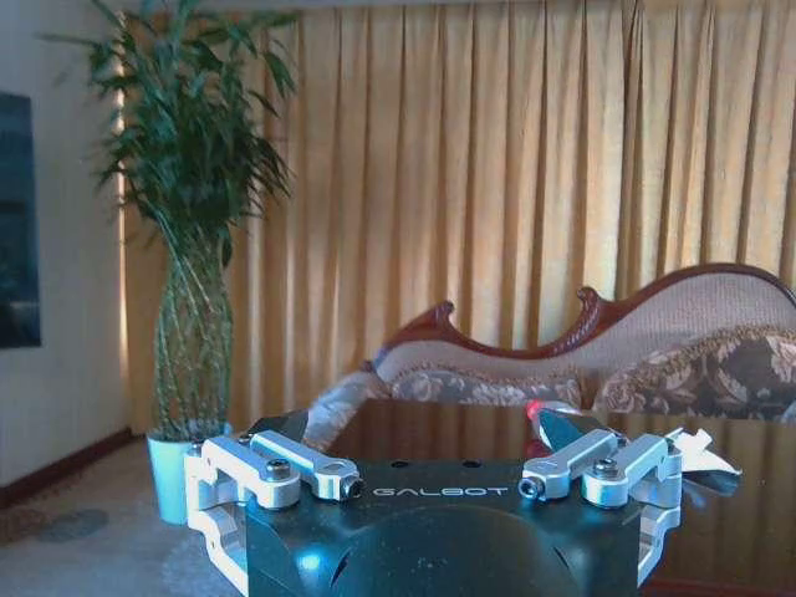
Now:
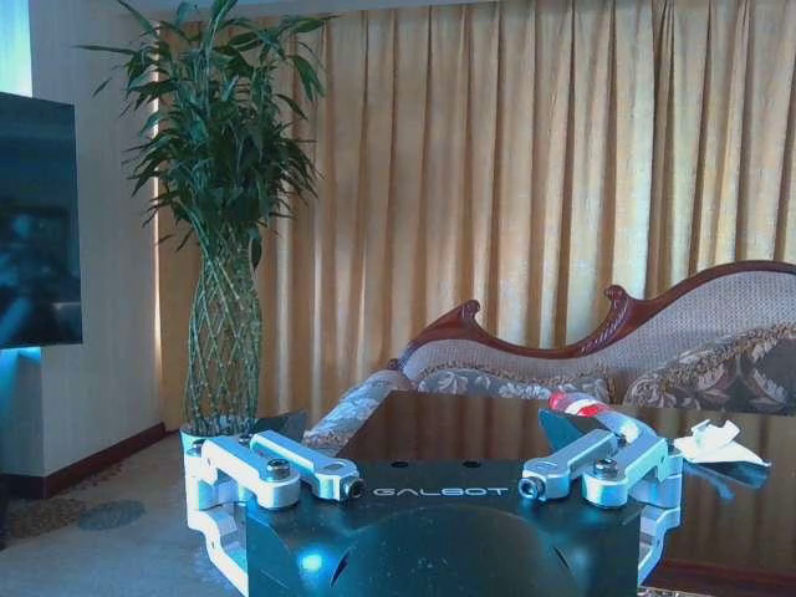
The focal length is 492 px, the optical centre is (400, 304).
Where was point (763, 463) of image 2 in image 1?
[734, 471]
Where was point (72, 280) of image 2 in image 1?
[30, 279]
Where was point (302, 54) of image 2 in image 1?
[274, 50]
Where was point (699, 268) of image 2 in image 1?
[666, 270]
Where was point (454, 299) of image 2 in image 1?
[428, 300]
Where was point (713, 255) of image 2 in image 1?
[679, 257]
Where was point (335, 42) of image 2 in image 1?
[307, 40]
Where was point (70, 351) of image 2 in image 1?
[28, 353]
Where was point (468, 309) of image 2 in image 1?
[442, 310]
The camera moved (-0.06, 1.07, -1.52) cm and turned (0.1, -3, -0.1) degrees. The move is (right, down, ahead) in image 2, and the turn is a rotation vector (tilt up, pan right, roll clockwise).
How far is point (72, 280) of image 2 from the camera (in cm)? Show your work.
Match in image 1: (30, 279)
Lens distortion: small
Corrected for the turn = (30, 279) rotated by (-0.1, 3, 0.1) degrees = (69, 280)
Disparity in x = 69 - 72 = -3 px, too small to triangulate
Estimated depth ~ 193.9 cm
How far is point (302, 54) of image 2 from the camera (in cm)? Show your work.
Match in image 1: (274, 50)
Lens distortion: small
Corrected for the turn = (274, 50) rotated by (-0.1, 3, 0.1) degrees = (302, 54)
Disparity in x = 302 - 302 = 0 px, too small to triangulate
Estimated depth ~ 259.9 cm
